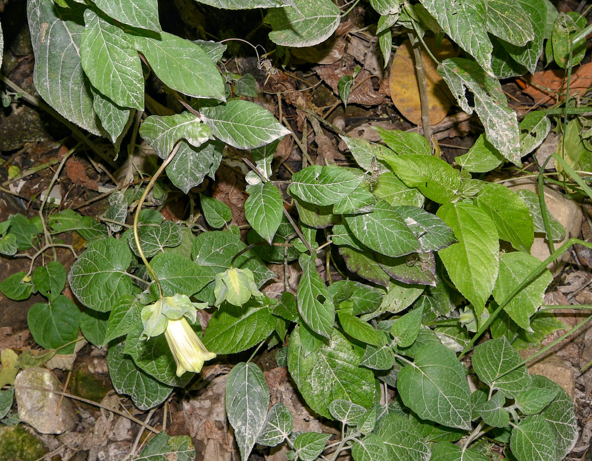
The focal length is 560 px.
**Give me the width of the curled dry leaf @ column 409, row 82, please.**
The true width of the curled dry leaf @ column 409, row 82 is 4.2 cm.

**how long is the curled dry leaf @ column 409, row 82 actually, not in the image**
Tip to tip, the curled dry leaf @ column 409, row 82 measures about 6.5 cm.

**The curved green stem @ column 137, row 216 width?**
A gripper closing on the curved green stem @ column 137, row 216 needs an opening of about 0.3 cm.

